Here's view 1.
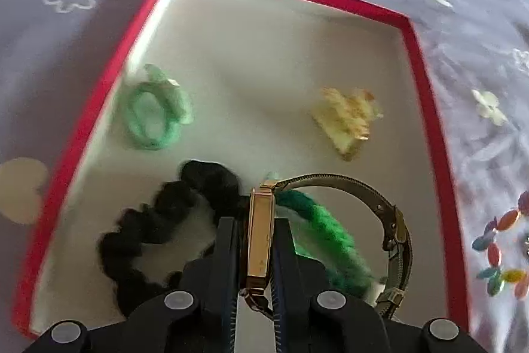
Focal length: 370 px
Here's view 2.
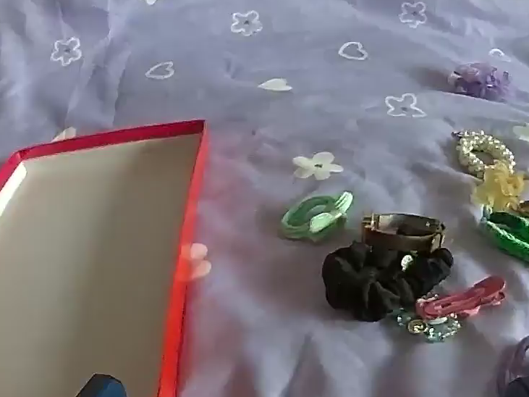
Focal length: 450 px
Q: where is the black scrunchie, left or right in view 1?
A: left
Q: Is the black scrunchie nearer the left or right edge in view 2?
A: right
